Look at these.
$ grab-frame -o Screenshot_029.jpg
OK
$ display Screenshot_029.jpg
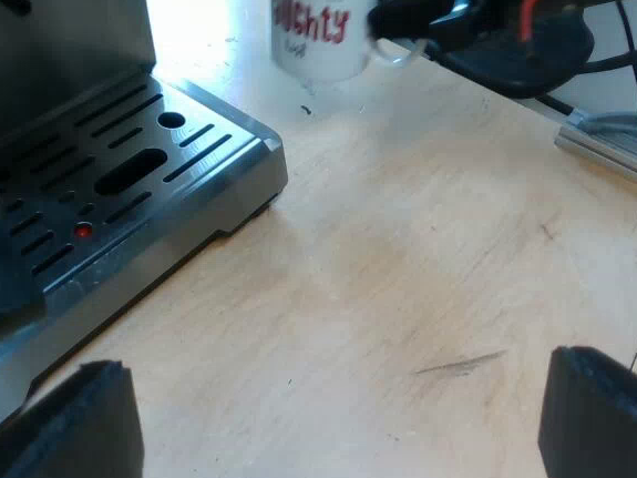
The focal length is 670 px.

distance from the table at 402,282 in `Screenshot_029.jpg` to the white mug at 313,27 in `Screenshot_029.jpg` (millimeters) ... 188
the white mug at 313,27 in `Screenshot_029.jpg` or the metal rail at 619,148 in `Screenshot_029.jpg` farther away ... metal rail
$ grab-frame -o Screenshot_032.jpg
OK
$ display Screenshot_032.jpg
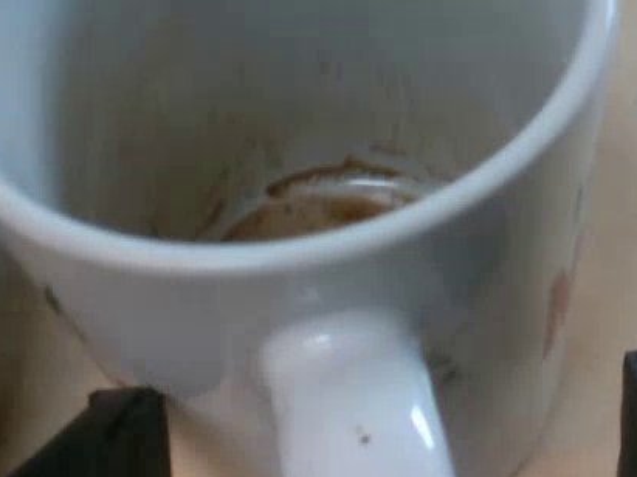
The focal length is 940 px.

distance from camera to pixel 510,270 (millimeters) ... 111
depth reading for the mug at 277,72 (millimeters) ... 177
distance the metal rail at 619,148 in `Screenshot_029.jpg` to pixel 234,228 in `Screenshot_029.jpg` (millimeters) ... 352
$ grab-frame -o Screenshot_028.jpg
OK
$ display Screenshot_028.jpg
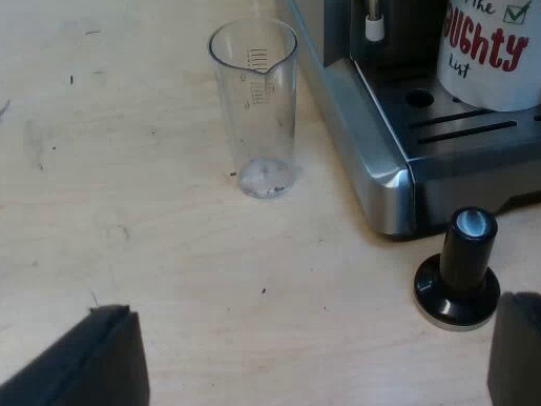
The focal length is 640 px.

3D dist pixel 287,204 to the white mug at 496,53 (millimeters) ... 165
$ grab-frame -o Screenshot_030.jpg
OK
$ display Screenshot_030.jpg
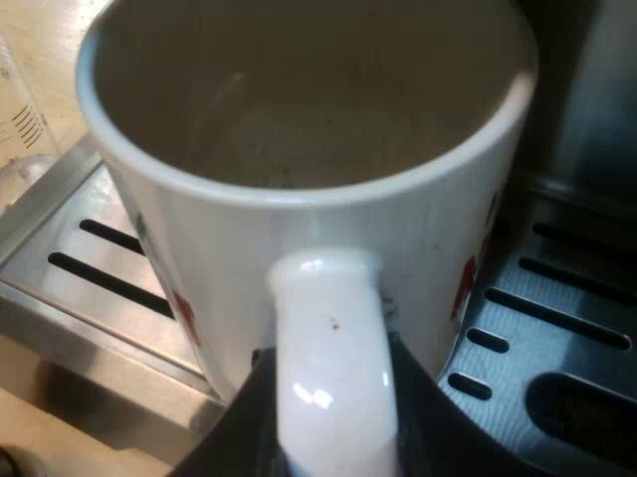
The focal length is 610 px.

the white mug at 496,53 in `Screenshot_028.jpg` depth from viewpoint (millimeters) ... 376
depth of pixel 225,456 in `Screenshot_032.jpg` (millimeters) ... 138
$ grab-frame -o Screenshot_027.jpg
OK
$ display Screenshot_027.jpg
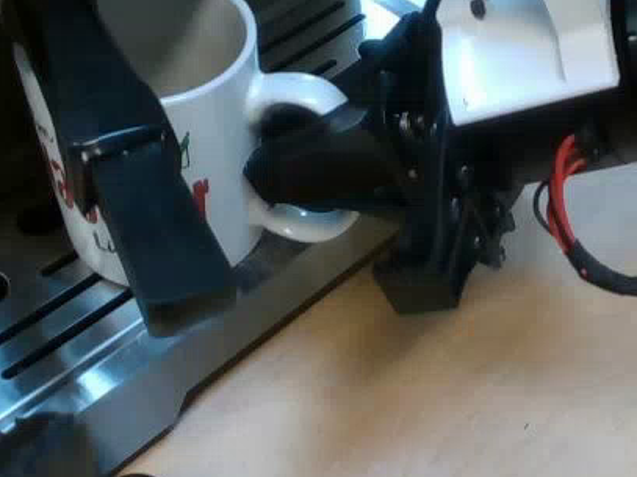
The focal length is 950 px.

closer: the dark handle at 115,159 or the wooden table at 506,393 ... dark handle
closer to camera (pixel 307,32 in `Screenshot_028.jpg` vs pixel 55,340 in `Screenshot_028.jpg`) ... pixel 55,340 in `Screenshot_028.jpg`
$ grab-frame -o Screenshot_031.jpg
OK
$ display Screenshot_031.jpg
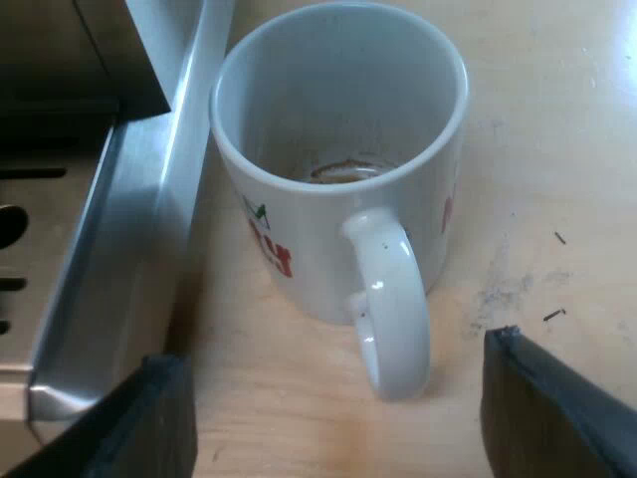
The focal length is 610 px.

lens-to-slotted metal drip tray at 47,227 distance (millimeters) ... 223
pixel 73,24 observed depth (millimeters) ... 225
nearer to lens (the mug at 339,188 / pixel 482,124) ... mug at 339,188
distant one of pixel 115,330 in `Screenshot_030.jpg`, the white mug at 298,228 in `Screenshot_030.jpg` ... pixel 115,330 in `Screenshot_030.jpg`
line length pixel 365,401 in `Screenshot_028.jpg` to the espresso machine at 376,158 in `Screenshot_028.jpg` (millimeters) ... 145
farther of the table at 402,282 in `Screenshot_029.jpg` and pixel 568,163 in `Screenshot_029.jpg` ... pixel 568,163 in `Screenshot_029.jpg`
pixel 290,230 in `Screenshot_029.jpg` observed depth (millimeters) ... 497
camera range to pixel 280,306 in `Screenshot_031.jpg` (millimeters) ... 262
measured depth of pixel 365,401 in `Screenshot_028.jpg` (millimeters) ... 342
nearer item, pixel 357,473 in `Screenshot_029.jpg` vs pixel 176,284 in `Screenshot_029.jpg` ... pixel 357,473 in `Screenshot_029.jpg`
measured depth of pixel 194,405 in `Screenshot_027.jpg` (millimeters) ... 406
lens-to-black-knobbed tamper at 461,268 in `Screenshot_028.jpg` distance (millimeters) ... 344
